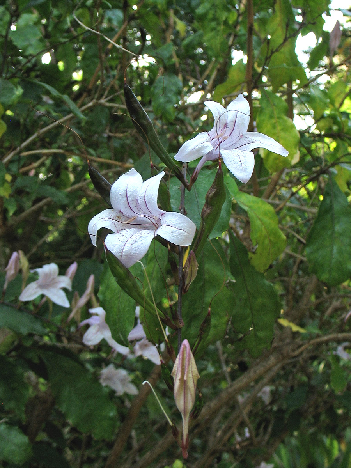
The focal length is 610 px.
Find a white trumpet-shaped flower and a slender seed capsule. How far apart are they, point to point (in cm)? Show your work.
White trumpet-shaped flower: pixel (229, 140), depth: about 22.2 cm
Slender seed capsule: pixel (149, 132), depth: about 20.9 cm
Difference in the image plane: about 2.9 cm
Depth difference = 22.2 - 20.9 = 1.3 cm
Distance = sqrt(difference in the image plane^2 + depth difference^2) = sqrt(2.9^2 + 1.3^2) = 3.2 cm
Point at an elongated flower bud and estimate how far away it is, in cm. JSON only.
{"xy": [185, 388], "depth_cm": 18.1}
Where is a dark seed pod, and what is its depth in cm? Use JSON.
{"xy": [211, 210], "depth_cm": 19.5}
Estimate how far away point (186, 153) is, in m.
0.203
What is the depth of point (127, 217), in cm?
20.7
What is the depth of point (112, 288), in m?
0.256
